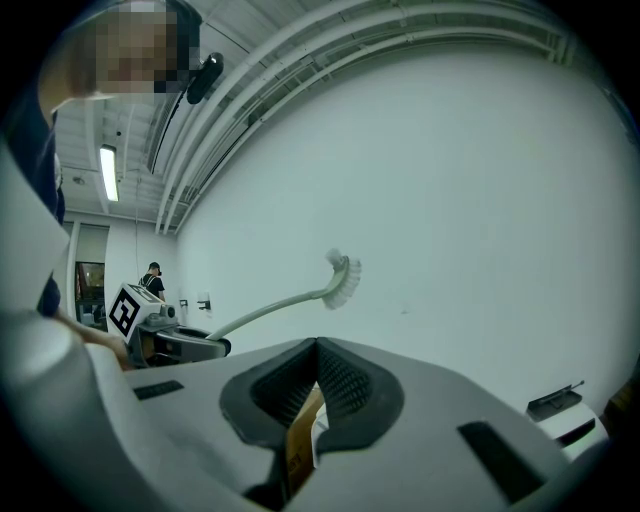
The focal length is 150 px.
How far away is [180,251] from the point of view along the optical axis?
208.9 cm

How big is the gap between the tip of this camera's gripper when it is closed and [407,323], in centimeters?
48.7

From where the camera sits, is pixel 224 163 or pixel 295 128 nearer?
pixel 295 128

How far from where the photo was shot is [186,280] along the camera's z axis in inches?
69.75

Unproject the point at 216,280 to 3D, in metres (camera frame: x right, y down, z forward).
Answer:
(-0.918, 0.184, 1.179)

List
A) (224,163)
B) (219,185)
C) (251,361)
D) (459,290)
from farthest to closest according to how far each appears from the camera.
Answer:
(219,185)
(224,163)
(459,290)
(251,361)

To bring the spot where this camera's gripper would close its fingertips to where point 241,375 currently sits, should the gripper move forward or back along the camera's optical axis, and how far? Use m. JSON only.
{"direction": "back", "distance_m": 0.053}

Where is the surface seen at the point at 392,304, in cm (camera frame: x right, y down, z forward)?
(25.1, 15.6, 48.2)

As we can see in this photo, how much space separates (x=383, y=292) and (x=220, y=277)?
123.9 centimetres

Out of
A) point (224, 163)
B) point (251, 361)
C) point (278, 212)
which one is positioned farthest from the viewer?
point (224, 163)

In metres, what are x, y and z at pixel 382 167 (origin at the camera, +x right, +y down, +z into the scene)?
(0.252, -0.373, 0.528)

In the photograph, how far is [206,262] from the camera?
1.33 metres

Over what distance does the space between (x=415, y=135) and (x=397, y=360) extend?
0.77 metres

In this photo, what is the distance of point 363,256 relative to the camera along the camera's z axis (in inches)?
21.70

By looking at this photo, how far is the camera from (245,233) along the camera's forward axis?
968mm

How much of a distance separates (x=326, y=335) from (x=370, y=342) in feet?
0.61

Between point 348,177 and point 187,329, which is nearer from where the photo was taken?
point 187,329

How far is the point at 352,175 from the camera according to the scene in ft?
1.95

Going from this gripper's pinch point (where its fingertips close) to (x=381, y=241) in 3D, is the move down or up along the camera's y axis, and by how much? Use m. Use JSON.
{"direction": "up", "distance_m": 0.119}

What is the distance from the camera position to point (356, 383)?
6.2 cm

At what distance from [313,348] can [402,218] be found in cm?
53.0

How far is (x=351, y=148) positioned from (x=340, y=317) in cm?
75.4

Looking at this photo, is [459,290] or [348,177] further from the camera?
[348,177]

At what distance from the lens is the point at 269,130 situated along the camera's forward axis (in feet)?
3.19

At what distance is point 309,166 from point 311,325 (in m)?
0.79

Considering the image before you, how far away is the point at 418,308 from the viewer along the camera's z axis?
0.44 metres

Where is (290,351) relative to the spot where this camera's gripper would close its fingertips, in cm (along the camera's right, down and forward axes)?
(-1.3, 0.8, -1.6)
